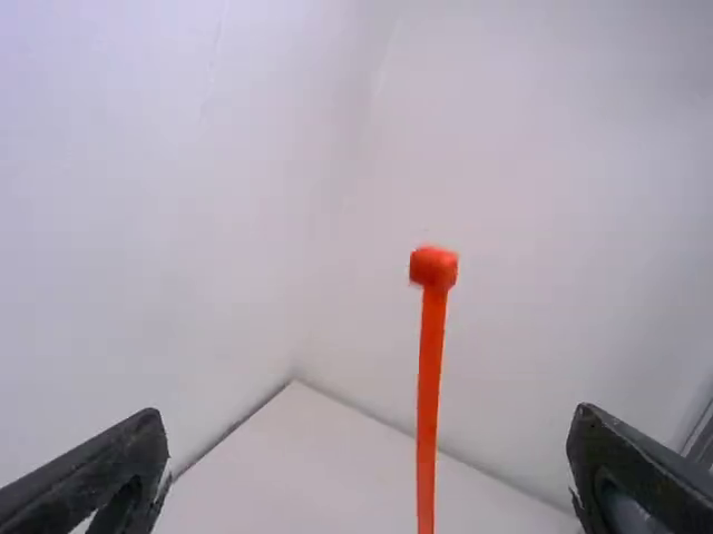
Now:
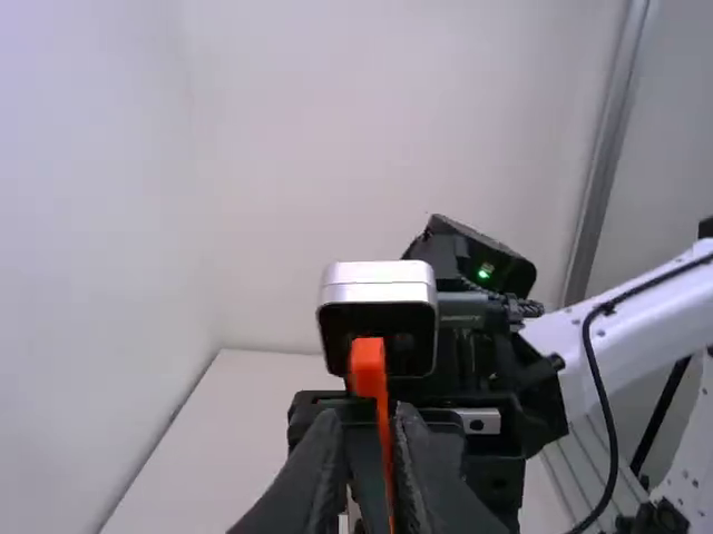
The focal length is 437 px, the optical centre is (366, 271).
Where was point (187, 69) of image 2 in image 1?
[364, 124]
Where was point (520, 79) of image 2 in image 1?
[692, 222]
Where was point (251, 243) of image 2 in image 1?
[361, 292]
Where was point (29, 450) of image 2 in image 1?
[118, 411]
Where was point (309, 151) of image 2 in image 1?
[447, 227]
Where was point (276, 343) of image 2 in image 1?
[348, 394]
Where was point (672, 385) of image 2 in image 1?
out of view
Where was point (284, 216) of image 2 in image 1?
[401, 278]
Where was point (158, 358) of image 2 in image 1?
[243, 369]
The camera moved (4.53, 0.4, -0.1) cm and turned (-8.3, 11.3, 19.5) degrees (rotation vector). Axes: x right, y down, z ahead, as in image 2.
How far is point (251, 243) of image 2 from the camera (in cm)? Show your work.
Same point in image 1: (361, 292)
Lens distortion: small
Without the rotation = (361, 292) rotated by (8.3, -11.3, -19.5) degrees = (272, 245)
Parallax in x = 272 - 251 = 21 px
Pixels from centre = 272 - 366 = -94 px
Depth = (focal length * move right - pixels from centre * move ahead) / parallax = (437 * 4.53 - (-94) * (-0.1)) / 21 = (1979.61 - 9.4) / 21 = 1970.21 / 21 = 93.8 cm
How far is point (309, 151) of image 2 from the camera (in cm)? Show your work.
Same point in image 1: (447, 227)
Lens distortion: small
Without the rotation = (447, 227) rotated by (8.3, -11.3, -19.5) degrees = (332, 153)
Parallax in x = 332 - 309 = 23 px
Pixels from centre = 332 - 366 = -34 px
Depth = (focal length * move right - pixels from centre * move ahead) / parallax = (437 * 4.53 - (-34) * (-0.1)) / 23 = (1979.61 - 3.4) / 23 = 1976.21 / 23 = 85.9 cm
